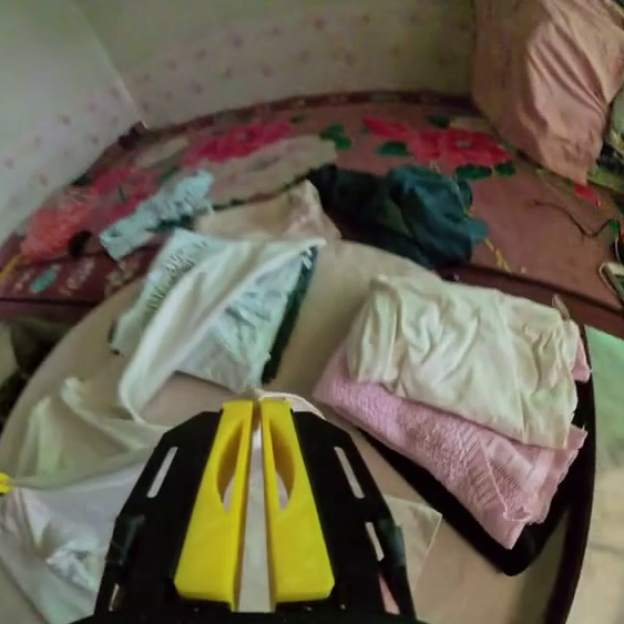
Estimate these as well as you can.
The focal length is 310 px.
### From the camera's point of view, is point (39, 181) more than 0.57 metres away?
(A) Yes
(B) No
(A) Yes

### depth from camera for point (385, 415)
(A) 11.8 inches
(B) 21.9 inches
(A) 11.8 inches

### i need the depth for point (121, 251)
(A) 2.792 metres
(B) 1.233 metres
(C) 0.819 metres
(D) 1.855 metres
(C) 0.819 metres

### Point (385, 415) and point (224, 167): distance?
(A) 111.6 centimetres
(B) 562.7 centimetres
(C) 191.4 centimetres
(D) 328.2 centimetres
(A) 111.6 centimetres

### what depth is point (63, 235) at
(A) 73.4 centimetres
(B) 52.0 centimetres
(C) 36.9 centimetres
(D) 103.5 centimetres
(D) 103.5 centimetres

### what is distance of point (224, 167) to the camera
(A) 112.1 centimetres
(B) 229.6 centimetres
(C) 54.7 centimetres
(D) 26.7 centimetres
(A) 112.1 centimetres

